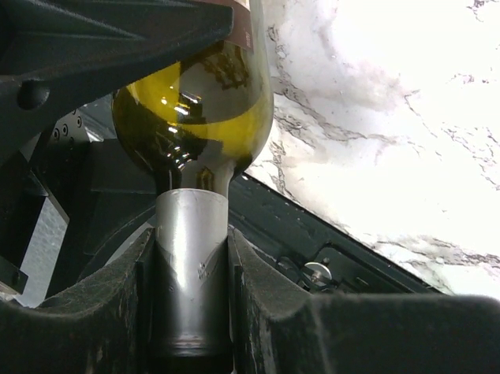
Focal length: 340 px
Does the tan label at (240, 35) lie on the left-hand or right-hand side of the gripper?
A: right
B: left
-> A
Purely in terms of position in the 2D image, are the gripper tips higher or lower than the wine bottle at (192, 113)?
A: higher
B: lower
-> B
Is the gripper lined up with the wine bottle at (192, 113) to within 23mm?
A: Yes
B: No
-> B
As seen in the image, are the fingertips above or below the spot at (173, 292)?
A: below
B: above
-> B
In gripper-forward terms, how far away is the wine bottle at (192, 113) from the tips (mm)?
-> 21mm
